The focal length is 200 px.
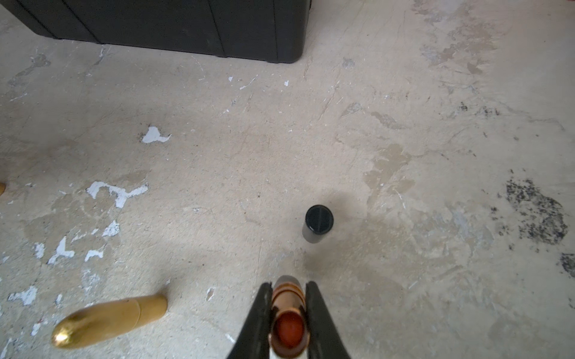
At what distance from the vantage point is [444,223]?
182mm

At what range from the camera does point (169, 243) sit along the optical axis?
0.182 metres

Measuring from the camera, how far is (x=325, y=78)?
25.3 centimetres

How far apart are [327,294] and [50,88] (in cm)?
40.0

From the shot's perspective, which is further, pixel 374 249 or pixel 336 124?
pixel 336 124

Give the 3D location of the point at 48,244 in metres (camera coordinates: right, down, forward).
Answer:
(-0.219, 0.056, 0.184)

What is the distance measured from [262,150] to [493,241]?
0.737 ft

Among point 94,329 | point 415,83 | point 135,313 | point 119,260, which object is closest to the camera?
point 94,329

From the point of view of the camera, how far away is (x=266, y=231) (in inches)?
7.24

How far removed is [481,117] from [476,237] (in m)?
0.133

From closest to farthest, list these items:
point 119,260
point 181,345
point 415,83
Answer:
1. point 181,345
2. point 119,260
3. point 415,83

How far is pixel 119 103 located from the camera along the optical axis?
24.5 centimetres

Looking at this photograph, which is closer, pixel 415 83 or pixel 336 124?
pixel 336 124

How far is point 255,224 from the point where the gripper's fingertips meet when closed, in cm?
9.7

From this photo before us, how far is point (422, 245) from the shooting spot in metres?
0.176

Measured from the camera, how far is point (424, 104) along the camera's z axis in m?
0.234

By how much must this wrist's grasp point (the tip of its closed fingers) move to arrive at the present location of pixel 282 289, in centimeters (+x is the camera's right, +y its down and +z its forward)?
(-0.3, 0.0, 0.4)

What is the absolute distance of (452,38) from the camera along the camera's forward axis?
277 mm

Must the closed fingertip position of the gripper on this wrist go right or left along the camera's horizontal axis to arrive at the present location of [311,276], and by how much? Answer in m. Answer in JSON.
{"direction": "right", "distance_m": 0.021}

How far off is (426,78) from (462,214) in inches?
6.31

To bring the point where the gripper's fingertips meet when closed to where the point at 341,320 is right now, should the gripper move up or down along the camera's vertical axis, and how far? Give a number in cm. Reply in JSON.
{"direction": "down", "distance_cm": 5.2}

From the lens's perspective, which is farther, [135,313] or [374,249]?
[374,249]

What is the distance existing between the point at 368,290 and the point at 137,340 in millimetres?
186

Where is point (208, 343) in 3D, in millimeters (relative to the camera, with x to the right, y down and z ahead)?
(-59, 118, 154)

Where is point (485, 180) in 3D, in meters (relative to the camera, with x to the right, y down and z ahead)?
(0.195, 0.002, 0.197)

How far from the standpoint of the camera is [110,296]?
0.167 metres

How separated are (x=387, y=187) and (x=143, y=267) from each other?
0.233 metres
